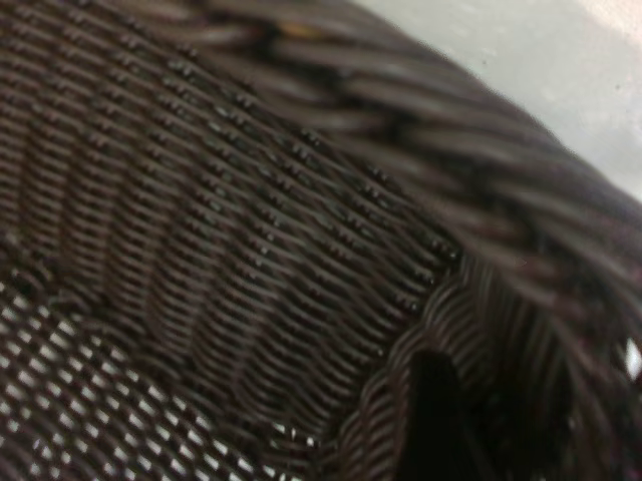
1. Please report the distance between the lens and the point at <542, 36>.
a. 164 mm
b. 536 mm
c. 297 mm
a.
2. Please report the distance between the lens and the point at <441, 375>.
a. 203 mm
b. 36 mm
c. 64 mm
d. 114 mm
d.
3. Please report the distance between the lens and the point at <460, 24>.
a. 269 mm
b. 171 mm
b.
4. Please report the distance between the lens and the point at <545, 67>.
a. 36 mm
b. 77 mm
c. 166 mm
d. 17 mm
c.
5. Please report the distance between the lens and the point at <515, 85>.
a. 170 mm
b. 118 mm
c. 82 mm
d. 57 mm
a.
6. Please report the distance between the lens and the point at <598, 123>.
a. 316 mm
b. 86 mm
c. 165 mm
c.
